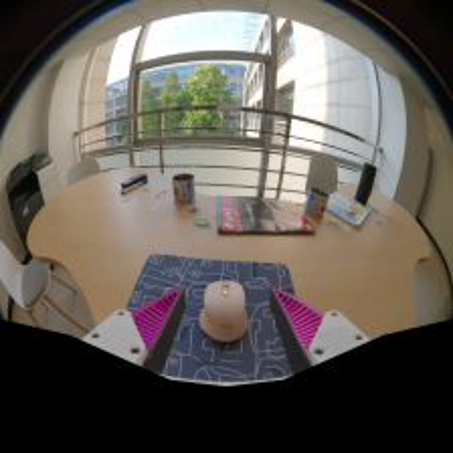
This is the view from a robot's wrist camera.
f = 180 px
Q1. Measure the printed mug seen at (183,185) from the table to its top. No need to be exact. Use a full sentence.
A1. In this pose, the height of the printed mug seen at (183,185) is 8 centimetres.

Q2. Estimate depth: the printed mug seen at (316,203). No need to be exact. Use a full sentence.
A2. The printed mug seen at (316,203) lies at roughly 51 centimetres from the camera.

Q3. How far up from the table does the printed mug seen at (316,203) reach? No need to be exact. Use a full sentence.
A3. In this pose, the height of the printed mug seen at (316,203) is 8 centimetres.

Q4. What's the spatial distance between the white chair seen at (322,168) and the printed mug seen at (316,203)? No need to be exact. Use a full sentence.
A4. Measured point to point, the white chair seen at (322,168) and the printed mug seen at (316,203) are 110 centimetres apart.

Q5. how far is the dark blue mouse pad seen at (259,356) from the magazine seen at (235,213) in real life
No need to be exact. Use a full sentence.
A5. Measured point to point, the magazine seen at (235,213) and the dark blue mouse pad seen at (259,356) are 40 centimetres apart.

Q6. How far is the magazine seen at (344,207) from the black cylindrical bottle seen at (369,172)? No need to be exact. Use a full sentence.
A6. The magazine seen at (344,207) and the black cylindrical bottle seen at (369,172) are 27 centimetres apart.

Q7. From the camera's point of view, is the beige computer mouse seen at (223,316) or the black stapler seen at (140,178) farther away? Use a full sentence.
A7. Out of the black stapler seen at (140,178) and the beige computer mouse seen at (223,316), the one further from the camera is the black stapler.

